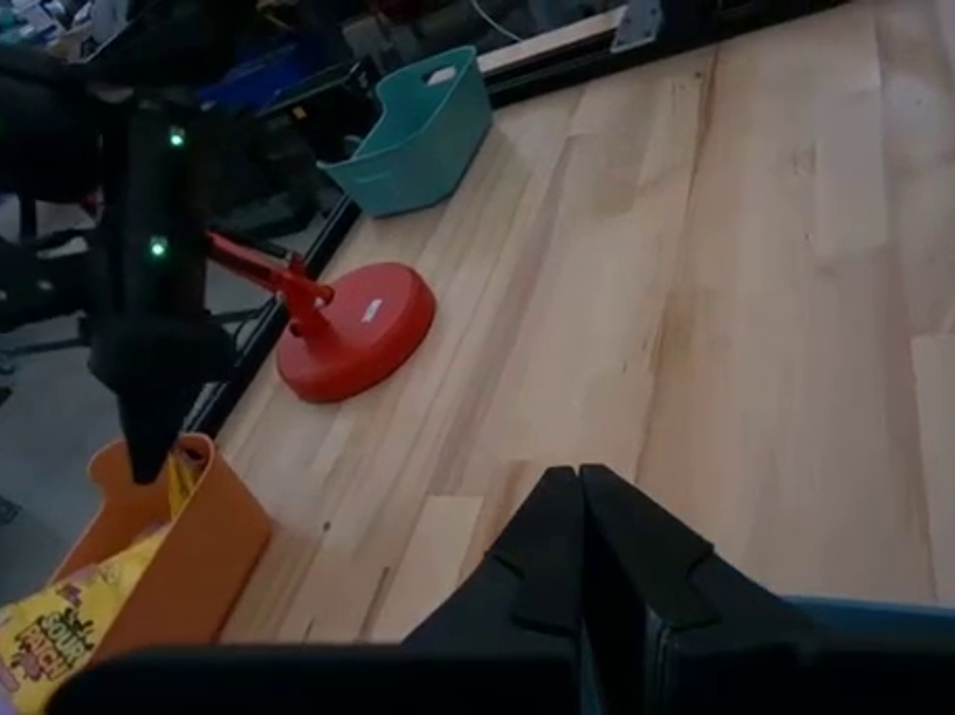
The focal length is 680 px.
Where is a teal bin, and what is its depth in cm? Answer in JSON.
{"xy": [401, 176], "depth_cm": 68.7}
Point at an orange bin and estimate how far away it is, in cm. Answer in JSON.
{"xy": [197, 574], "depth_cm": 42.1}
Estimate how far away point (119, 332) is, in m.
0.304
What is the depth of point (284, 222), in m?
3.029
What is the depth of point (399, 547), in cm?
41.7
